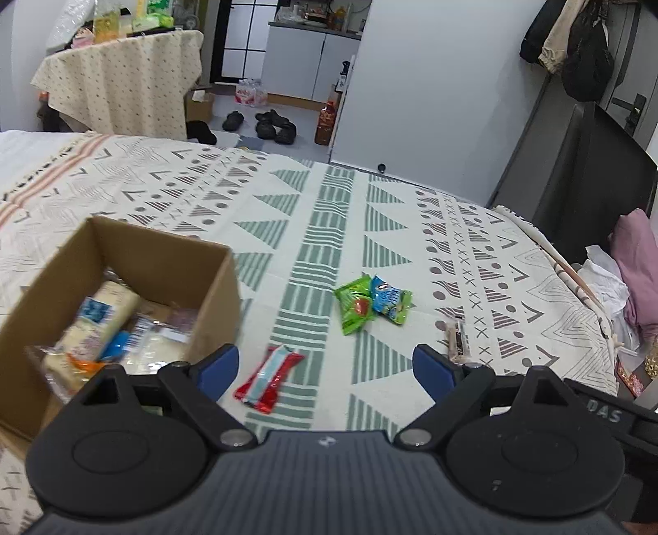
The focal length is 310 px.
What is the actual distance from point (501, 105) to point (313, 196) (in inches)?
50.61

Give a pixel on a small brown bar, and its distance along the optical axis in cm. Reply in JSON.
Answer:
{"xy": [457, 345], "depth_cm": 30.0}

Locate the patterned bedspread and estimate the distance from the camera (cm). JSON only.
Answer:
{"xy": [321, 214], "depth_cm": 45.3}

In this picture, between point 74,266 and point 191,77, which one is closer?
point 74,266

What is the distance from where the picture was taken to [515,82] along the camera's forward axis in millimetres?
1032

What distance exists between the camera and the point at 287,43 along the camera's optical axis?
196.9cm

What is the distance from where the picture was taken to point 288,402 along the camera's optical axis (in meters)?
0.237

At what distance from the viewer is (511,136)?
1.229 metres

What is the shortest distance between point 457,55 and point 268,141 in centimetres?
116.4

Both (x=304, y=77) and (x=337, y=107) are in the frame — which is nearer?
(x=337, y=107)

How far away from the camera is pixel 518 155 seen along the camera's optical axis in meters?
1.254

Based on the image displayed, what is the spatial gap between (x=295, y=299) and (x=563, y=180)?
0.620 meters

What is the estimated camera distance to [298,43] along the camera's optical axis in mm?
1964

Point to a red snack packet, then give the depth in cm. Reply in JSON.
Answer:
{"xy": [267, 378], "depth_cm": 23.6}

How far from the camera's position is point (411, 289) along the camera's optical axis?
36.8cm

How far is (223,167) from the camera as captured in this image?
1.685ft

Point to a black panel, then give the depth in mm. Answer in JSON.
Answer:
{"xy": [576, 173], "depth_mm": 463}

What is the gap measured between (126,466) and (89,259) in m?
0.254

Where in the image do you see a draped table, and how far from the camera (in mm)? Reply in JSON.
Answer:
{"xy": [119, 78], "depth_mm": 554}

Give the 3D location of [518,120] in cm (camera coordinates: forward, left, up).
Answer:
(116.2, -95.9, 75.9)

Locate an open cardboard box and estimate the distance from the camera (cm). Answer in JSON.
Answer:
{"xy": [164, 263], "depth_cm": 23.1}

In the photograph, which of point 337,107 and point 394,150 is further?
point 337,107

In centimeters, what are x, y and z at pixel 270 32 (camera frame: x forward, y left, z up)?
(190.5, 45.6, 197.2)
